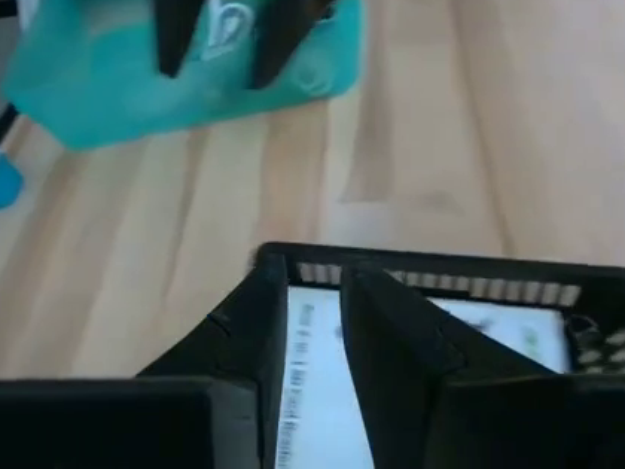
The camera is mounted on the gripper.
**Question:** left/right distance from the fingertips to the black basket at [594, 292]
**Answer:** Centering the tool tip on the black basket at [594, 292] calls for a sideways translation of 0.115 metres right.

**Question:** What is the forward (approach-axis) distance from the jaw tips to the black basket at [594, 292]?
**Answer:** The remaining forward travel before the fingers are even with the black basket at [594, 292] is 0.068 metres.

